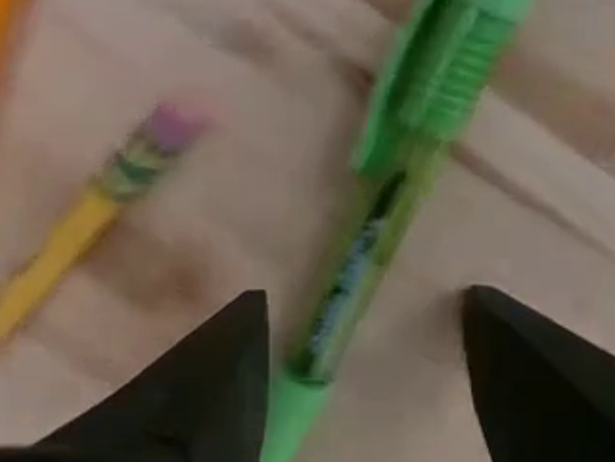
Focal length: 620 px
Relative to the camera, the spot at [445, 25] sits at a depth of 0.091 meters.
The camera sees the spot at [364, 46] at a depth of 0.098 meters.
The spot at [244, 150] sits 0.109 meters from the camera.
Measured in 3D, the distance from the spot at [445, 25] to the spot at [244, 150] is 0.040 meters.
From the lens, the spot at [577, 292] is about 0.106 meters away.
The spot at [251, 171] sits 0.110 meters from the camera.
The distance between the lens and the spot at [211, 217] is 0.115 meters.
